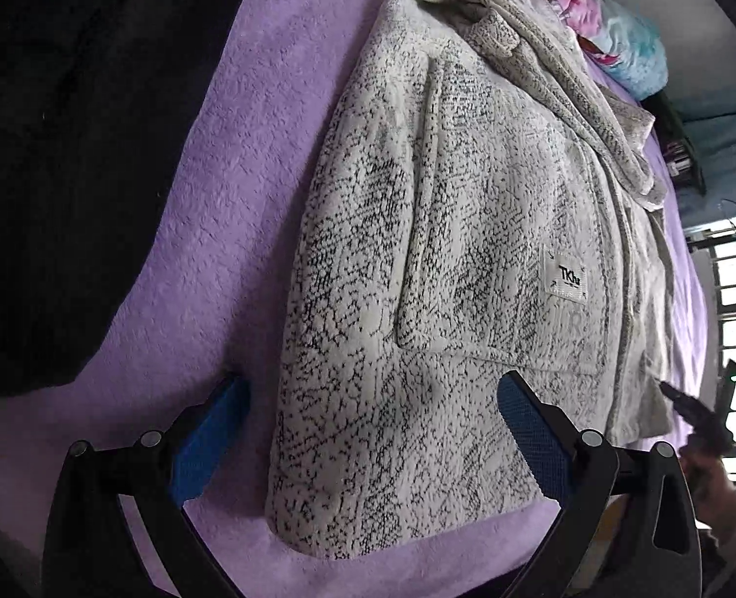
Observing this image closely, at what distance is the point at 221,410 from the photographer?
8.1cm

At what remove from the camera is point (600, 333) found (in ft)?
0.563

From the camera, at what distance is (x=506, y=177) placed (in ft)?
0.492

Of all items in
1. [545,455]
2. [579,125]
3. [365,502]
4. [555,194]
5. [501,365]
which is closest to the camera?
[545,455]

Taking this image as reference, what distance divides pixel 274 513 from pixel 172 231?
0.104 m

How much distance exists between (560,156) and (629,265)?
124 mm

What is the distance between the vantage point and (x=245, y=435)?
3.71 inches

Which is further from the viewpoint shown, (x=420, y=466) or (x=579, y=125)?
(x=579, y=125)

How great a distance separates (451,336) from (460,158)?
0.282 feet

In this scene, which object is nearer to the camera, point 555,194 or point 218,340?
point 218,340

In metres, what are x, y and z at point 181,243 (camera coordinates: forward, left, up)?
(0.092, 0.066, 0.019)

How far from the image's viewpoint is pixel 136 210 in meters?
0.074

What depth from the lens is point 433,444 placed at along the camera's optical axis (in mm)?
114

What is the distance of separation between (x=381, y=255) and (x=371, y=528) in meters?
0.101

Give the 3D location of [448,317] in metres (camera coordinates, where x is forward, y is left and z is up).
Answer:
(0.125, -0.034, -0.008)

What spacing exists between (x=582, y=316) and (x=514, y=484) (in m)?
0.113

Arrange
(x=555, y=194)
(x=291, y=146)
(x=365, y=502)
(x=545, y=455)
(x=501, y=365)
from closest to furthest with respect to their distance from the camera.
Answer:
(x=545, y=455), (x=365, y=502), (x=291, y=146), (x=501, y=365), (x=555, y=194)

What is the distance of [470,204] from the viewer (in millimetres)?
137

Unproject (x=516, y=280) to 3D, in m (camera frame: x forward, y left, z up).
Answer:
(0.141, -0.075, 0.009)

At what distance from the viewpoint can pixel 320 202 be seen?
104 mm

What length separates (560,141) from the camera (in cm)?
18.4

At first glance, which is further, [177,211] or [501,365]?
[501,365]

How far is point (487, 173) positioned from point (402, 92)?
0.062 m
